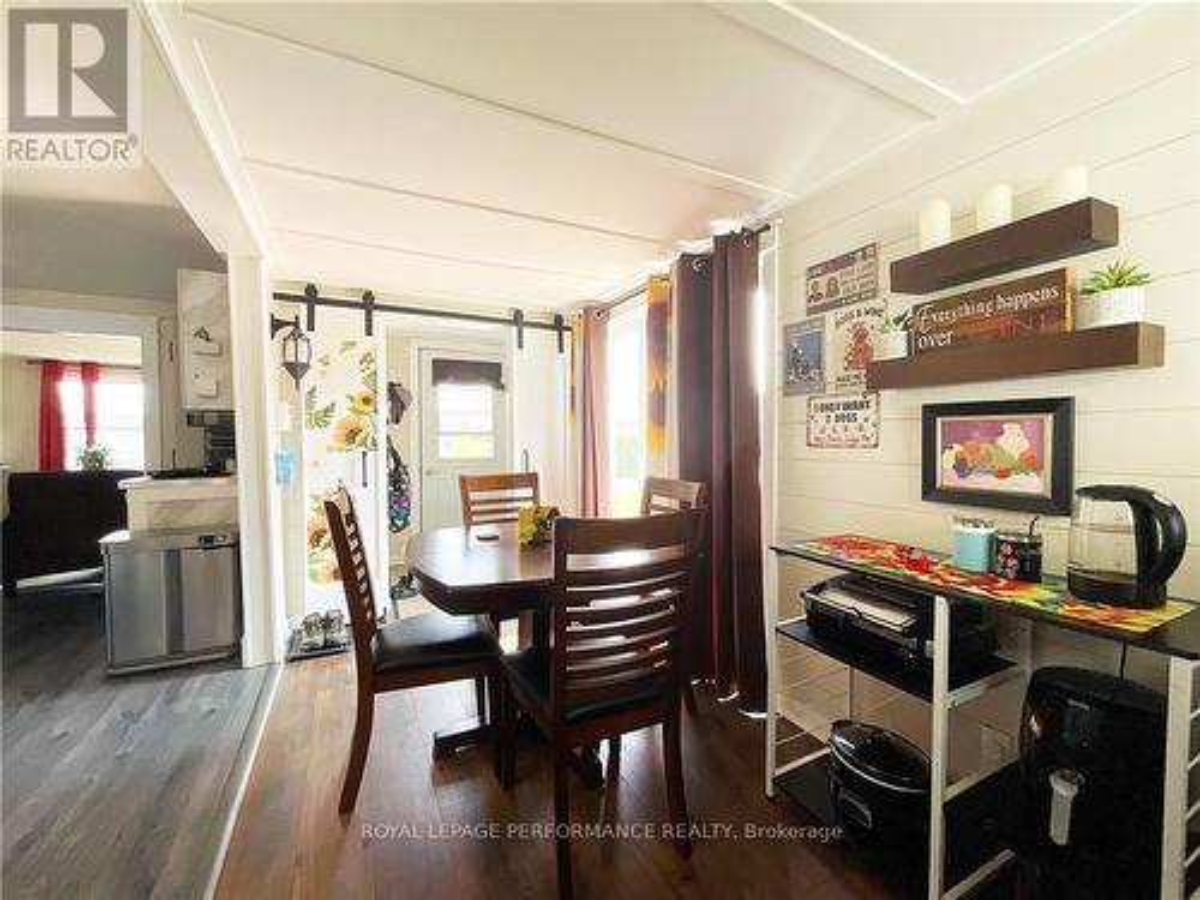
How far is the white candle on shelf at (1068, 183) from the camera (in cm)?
131.9
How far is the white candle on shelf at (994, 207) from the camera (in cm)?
146.4
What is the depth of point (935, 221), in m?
1.608
